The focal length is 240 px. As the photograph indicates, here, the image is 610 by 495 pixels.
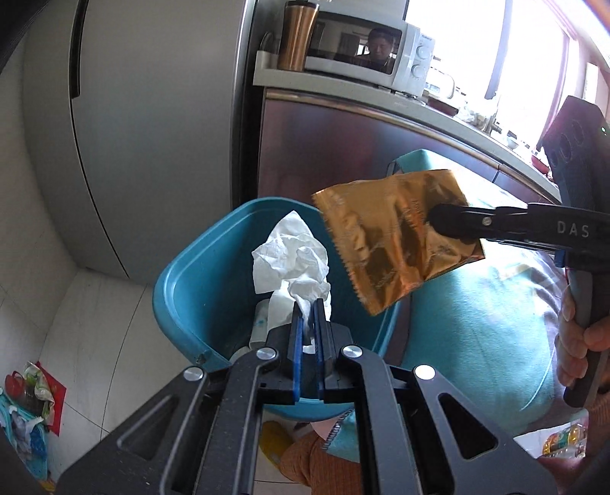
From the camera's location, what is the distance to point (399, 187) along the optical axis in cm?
13.7

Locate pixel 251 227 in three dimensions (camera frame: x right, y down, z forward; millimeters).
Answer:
(-64, -23, 267)

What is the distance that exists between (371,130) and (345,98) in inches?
3.99

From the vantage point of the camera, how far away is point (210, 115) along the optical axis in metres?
0.40

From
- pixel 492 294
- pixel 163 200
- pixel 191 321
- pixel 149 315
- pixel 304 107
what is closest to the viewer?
pixel 492 294

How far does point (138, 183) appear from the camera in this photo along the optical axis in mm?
491

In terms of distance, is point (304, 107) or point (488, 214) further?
point (304, 107)

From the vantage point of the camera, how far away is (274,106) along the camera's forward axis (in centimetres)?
46.9

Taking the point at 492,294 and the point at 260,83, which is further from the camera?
the point at 260,83

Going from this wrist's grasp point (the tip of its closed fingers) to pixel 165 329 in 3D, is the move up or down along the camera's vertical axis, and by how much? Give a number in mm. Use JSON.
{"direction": "down", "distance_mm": 24}

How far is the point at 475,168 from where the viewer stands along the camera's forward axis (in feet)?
1.76

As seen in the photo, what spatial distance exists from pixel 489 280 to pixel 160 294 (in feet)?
0.90

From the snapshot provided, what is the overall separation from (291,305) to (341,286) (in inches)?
7.14

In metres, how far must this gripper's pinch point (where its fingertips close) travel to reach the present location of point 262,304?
0.23

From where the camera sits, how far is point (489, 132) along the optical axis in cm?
85.6

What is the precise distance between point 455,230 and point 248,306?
29.1 cm

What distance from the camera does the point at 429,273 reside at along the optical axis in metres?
0.13

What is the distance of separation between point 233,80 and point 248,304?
0.41 meters

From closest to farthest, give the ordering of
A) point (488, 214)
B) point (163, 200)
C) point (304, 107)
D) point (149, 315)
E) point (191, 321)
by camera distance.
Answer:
point (488, 214) < point (191, 321) < point (304, 107) < point (163, 200) < point (149, 315)

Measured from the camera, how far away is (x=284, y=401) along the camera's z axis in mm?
65

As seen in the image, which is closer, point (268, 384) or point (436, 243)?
point (268, 384)

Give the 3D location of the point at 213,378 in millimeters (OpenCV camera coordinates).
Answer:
(-34, 48, 70)

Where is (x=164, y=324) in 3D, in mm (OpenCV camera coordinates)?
(-102, 56, 140)

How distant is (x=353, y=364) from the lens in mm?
73

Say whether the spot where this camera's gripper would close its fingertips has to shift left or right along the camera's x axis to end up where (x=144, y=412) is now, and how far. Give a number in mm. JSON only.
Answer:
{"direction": "left", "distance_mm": 46}

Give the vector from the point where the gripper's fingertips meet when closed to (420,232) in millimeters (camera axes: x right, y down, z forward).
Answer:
(71, -44, 3)

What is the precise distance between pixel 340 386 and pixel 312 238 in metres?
0.10
